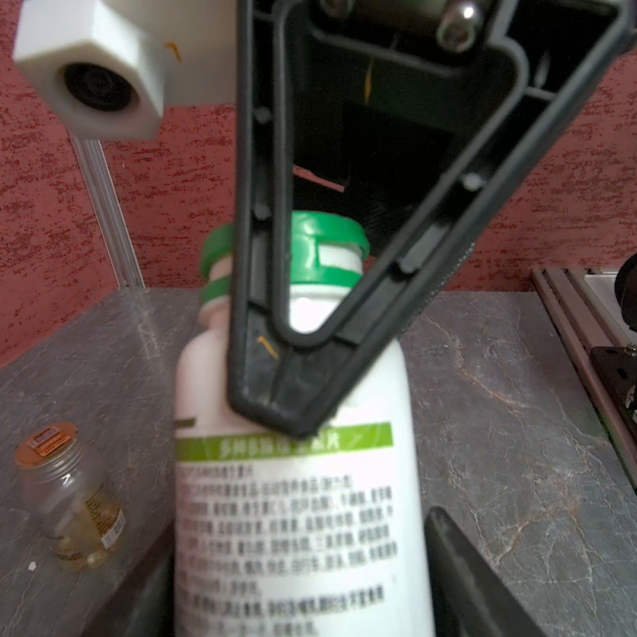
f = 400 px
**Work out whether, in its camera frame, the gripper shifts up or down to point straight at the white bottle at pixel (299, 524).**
Nudge it up.

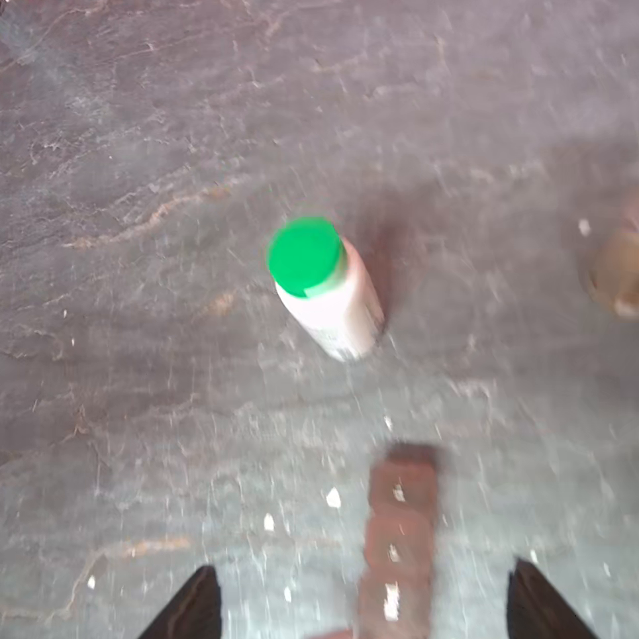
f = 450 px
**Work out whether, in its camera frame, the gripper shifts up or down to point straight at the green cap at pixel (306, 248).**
Nudge it up.

